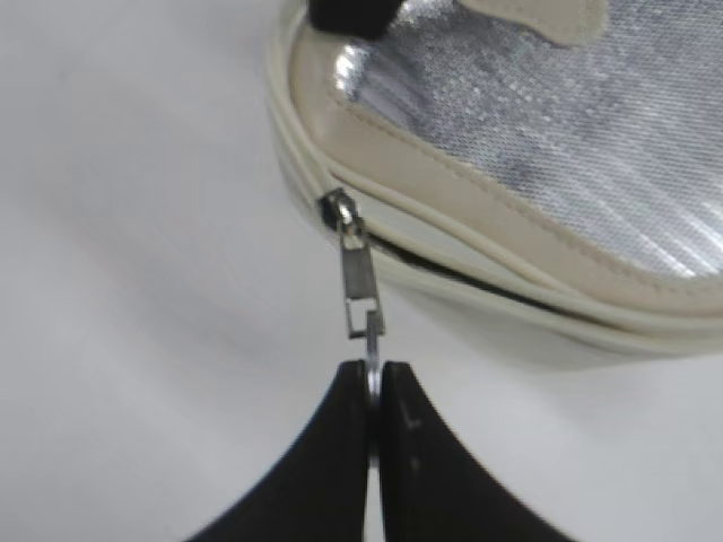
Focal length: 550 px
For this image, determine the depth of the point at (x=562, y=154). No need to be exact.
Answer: 13 cm
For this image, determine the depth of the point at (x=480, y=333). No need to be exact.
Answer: 25 cm
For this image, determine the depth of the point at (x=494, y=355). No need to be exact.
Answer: 25 cm
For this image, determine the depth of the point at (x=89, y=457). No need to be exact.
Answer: 27 cm
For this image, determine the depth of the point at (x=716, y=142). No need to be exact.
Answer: 13 cm
